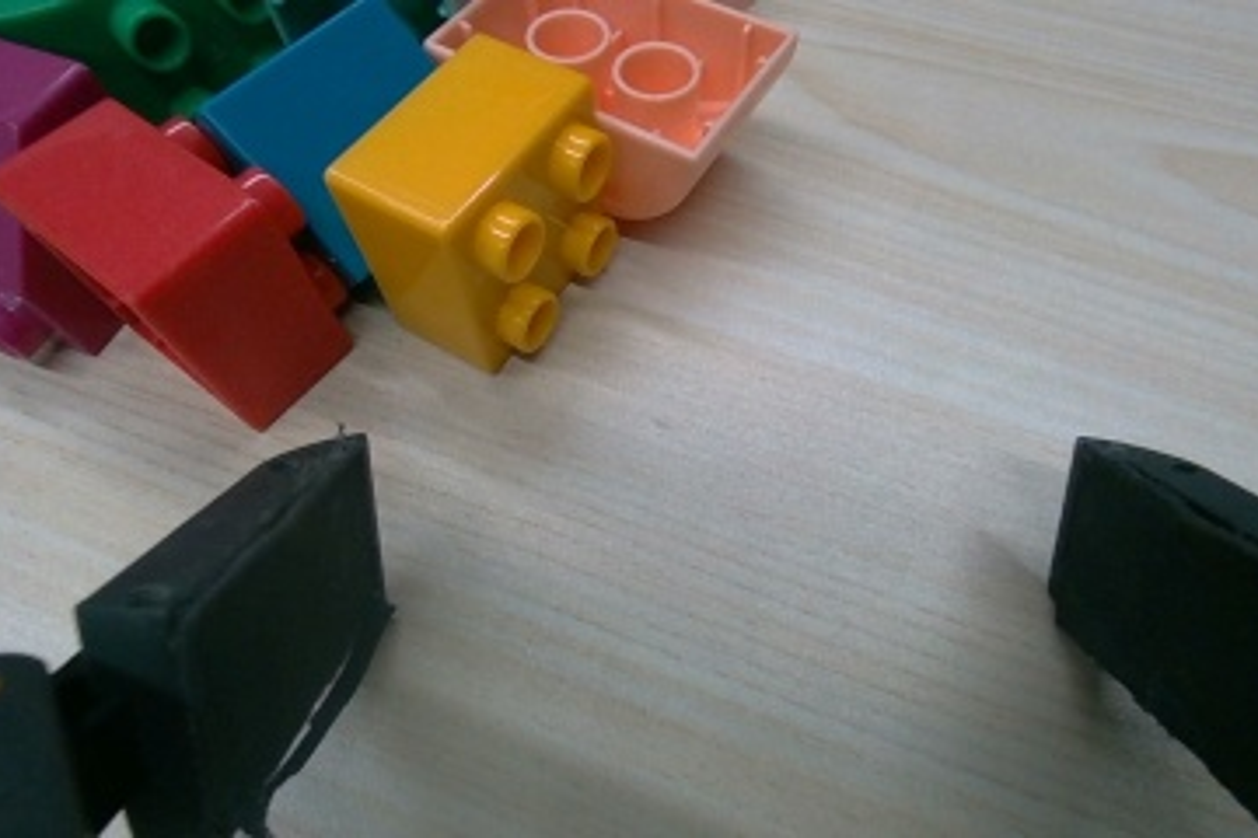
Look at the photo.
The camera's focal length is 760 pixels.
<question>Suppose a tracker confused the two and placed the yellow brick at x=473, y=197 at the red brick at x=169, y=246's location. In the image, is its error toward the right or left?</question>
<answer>left</answer>
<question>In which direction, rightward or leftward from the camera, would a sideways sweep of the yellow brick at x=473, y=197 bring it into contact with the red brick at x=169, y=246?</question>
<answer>leftward</answer>
